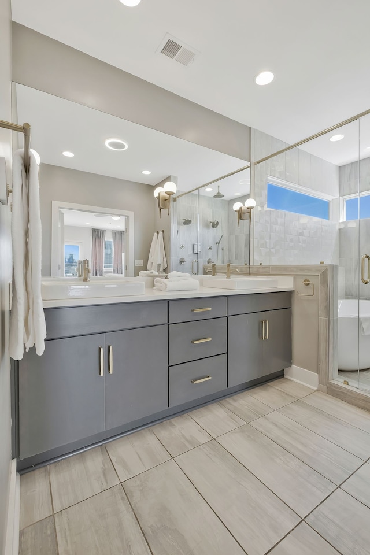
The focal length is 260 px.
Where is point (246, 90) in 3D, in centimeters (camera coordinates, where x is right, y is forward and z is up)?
(54, 224, 164)

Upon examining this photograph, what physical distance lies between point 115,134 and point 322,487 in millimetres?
2502

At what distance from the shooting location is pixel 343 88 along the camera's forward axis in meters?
2.20

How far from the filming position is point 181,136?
91.0 inches

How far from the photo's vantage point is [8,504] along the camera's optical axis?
95 centimetres

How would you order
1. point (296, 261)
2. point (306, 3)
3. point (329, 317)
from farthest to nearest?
point (296, 261)
point (329, 317)
point (306, 3)

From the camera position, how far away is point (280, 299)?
2254 millimetres

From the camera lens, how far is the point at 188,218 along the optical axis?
2363 mm

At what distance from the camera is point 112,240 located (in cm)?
195

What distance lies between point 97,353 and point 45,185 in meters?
1.16

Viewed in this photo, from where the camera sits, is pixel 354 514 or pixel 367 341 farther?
pixel 367 341

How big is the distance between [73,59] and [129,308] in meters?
1.79

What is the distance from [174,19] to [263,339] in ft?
7.63

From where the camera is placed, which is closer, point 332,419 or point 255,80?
point 332,419

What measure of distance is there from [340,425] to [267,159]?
2578mm

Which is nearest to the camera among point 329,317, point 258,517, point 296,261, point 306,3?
point 258,517

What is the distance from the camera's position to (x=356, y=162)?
6.93ft

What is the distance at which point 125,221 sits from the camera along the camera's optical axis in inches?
78.7

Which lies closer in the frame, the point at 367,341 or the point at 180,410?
the point at 180,410

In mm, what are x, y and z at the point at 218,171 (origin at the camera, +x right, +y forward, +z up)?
(342, 2586, 1074)

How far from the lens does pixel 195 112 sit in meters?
2.41

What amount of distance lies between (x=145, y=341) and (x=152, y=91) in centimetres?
205

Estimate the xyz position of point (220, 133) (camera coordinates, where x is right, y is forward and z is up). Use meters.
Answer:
(0.36, 2.60, 1.46)
